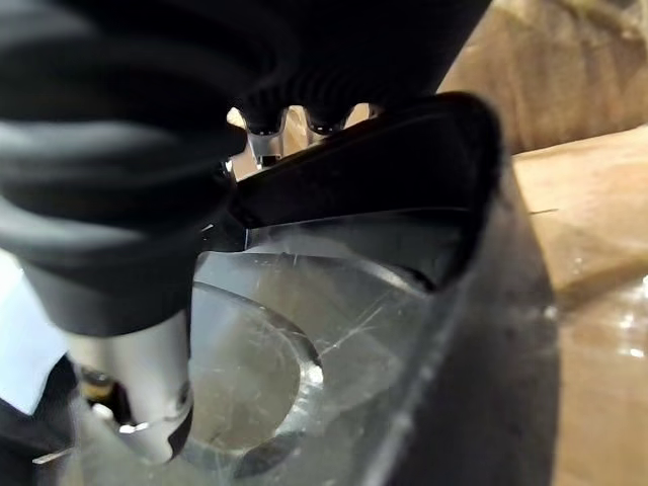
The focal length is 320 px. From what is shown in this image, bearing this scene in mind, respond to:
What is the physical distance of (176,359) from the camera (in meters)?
0.07

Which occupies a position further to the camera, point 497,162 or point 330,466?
point 330,466

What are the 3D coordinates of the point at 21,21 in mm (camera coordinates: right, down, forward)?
(-31, -25, 33)

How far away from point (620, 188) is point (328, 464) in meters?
0.18

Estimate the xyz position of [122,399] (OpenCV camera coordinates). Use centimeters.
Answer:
(-4.1, 3.1, 7.0)

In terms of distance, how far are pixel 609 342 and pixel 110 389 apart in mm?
159

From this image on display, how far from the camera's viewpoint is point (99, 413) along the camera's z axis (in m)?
0.07

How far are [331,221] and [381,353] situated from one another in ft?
0.20

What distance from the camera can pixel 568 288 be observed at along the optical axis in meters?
0.13

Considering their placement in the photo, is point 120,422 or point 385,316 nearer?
point 120,422

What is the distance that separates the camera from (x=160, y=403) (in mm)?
74

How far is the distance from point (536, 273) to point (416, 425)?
7.3cm

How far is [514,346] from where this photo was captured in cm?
9.0

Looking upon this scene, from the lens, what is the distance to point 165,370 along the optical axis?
71mm

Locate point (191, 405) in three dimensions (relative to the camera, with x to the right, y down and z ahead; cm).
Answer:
(-3.0, 3.8, 8.4)

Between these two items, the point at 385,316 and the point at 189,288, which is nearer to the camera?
the point at 189,288

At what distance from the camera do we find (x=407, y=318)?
0.13 m

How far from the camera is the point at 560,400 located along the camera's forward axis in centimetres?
11.2

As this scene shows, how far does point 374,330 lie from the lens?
0.14 metres

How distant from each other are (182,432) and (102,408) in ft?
0.07
